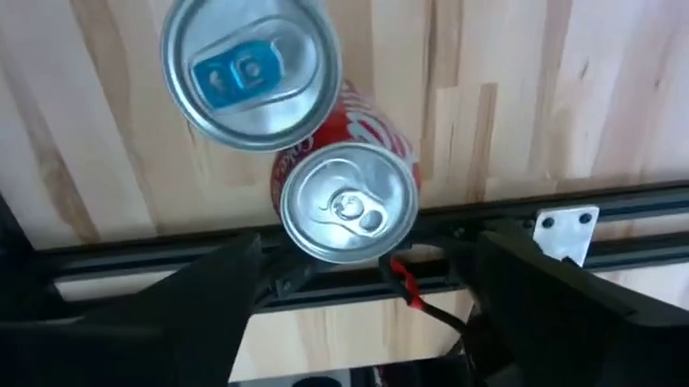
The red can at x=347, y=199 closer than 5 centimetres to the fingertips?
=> yes
